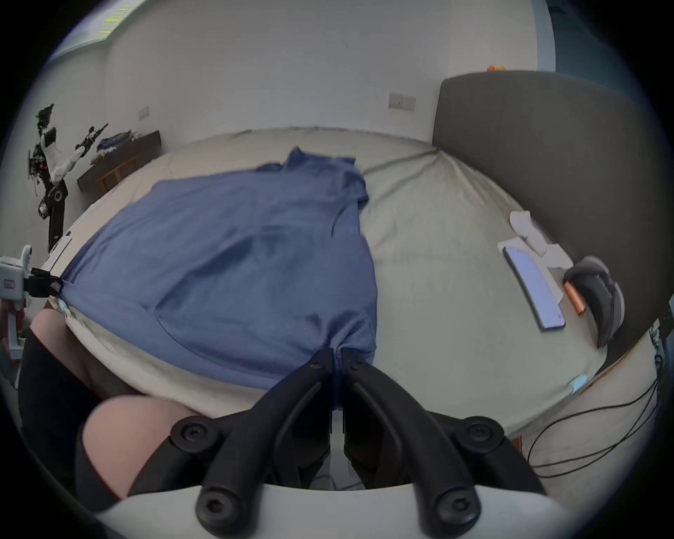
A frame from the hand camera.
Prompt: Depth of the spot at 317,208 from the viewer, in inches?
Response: Approximately 11.6 inches.

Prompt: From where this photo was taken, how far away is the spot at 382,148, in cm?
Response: Close to 69.2 centimetres.

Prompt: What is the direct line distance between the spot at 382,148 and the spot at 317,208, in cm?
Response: Looks like 59.6 centimetres.

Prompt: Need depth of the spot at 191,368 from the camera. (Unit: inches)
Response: It's roughly 4.9 inches from the lens.

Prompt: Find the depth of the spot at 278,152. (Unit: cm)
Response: 60.6 centimetres, roughly.

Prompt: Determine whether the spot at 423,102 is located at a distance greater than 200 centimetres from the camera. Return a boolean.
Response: False

